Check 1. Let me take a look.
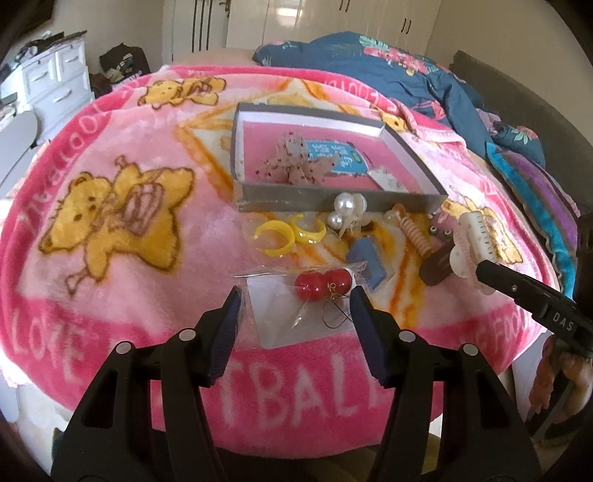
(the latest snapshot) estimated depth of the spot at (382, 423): 12.7 cm
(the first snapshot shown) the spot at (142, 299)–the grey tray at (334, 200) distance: 20.9 cm
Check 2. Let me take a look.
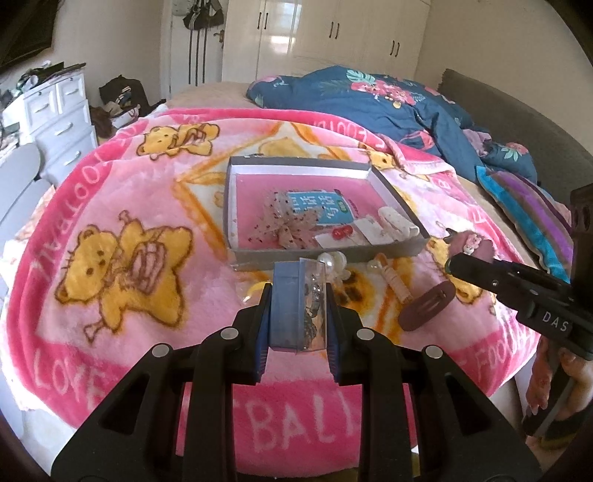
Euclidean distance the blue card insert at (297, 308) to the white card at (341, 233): 22.9 cm
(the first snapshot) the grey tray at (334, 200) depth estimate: 24.3 cm
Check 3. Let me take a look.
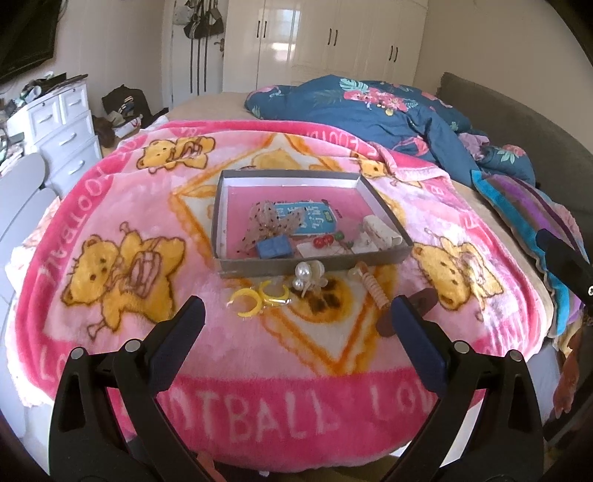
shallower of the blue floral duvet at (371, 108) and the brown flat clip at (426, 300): The brown flat clip
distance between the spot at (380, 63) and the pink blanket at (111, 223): 304.9 cm
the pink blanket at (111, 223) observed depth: 31.6 cm
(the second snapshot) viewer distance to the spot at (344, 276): 26.2 cm
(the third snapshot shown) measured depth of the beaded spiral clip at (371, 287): 29.1 cm
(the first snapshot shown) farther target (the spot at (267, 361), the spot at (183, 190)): The spot at (183, 190)
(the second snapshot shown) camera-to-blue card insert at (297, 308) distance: 9.7 cm
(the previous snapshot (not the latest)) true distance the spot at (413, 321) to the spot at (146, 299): 31.2 cm
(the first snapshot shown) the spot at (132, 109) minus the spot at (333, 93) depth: -19.9 cm
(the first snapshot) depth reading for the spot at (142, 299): 14.7 cm
